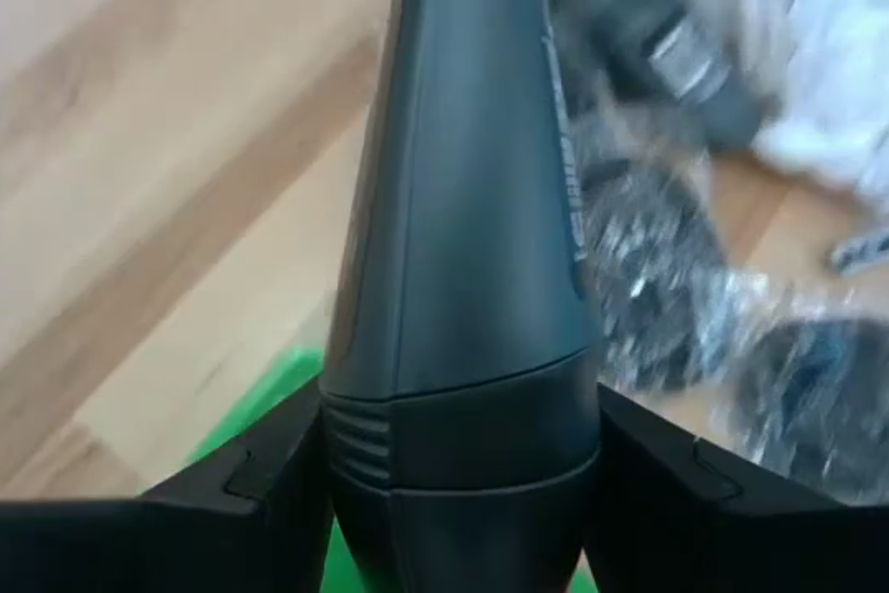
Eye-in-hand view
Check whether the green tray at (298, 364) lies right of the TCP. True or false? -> false
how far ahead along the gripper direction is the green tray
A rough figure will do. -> 9 cm
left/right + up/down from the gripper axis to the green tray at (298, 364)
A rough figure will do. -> left 5 cm, down 4 cm
